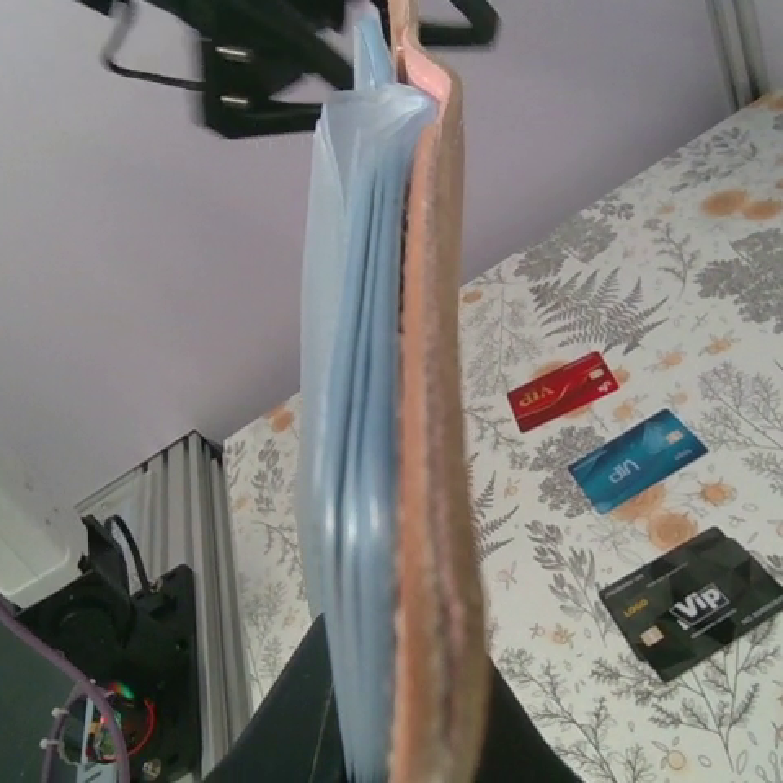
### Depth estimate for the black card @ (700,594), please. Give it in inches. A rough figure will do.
16 in.

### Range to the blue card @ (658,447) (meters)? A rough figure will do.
0.50 m.

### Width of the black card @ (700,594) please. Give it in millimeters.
87 mm.

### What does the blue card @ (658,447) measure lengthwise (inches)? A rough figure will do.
3 in.

